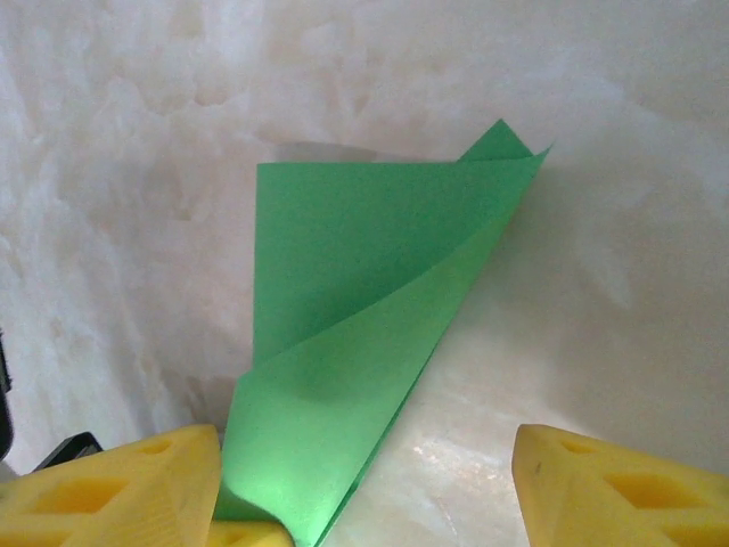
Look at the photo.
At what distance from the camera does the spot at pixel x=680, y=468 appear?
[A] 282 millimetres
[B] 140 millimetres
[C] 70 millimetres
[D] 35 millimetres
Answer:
C
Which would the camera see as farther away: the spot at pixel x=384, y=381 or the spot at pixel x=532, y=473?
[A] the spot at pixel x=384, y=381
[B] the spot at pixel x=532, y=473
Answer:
A
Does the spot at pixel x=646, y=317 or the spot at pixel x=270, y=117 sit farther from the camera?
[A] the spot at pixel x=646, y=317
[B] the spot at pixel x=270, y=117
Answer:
B
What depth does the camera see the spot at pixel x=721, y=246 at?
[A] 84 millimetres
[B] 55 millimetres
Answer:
A
